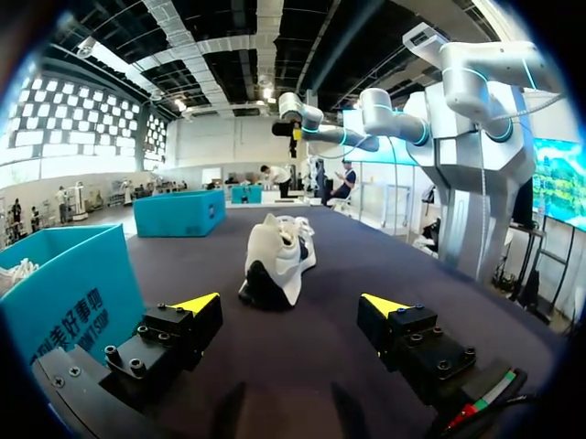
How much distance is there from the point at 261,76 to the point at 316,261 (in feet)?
20.57

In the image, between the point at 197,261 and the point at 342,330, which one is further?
the point at 197,261

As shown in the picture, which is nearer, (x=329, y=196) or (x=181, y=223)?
(x=181, y=223)

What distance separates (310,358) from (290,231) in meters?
0.22

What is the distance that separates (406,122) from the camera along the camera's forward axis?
0.58 m

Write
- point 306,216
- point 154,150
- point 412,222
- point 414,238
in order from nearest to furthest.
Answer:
1. point 306,216
2. point 414,238
3. point 412,222
4. point 154,150

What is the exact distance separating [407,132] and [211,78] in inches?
234.65

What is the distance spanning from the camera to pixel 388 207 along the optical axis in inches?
137.37

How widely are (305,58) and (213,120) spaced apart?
14.375 ft

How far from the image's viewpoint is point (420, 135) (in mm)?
605

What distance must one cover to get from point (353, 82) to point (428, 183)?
4268 millimetres

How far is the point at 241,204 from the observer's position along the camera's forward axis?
5.815 feet

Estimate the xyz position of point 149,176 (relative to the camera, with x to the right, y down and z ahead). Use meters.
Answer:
(-5.491, -1.858, 5.860)

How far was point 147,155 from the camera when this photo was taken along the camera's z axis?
5.68m

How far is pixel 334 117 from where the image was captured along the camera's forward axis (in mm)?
6881

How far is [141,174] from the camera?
17.985 ft

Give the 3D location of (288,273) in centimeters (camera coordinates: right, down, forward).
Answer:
(-0.4, 7.2, 27.4)

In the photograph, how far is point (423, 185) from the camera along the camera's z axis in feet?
8.96

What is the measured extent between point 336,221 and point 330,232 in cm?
18.9

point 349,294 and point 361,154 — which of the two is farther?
point 361,154

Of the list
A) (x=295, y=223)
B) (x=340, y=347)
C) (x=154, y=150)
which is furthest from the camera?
(x=154, y=150)

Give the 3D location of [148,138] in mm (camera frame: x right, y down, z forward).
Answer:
(-5609, -3361, 5519)

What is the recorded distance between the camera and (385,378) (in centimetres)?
13.4
